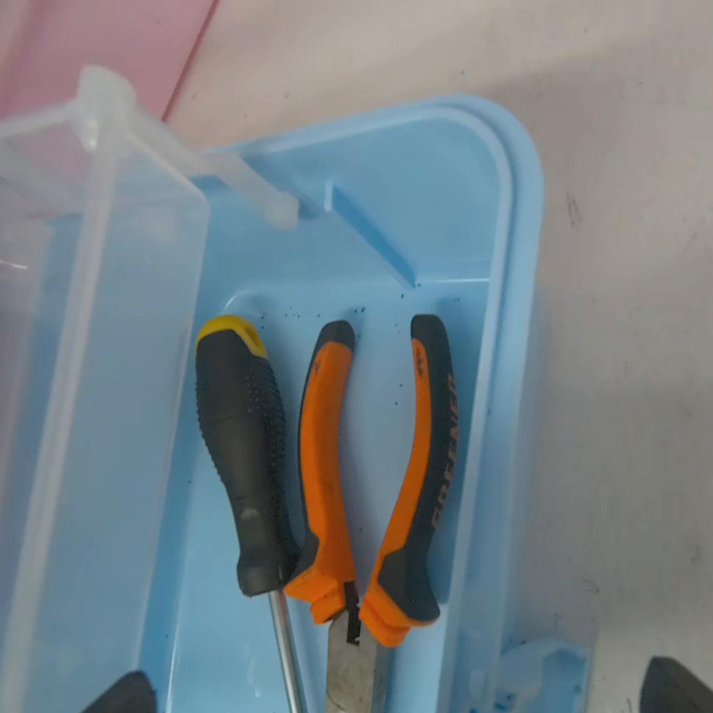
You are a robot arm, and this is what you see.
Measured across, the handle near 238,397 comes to 26 millimetres.
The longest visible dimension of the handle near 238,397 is 96 millimetres.
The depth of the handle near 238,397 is 179 millimetres.
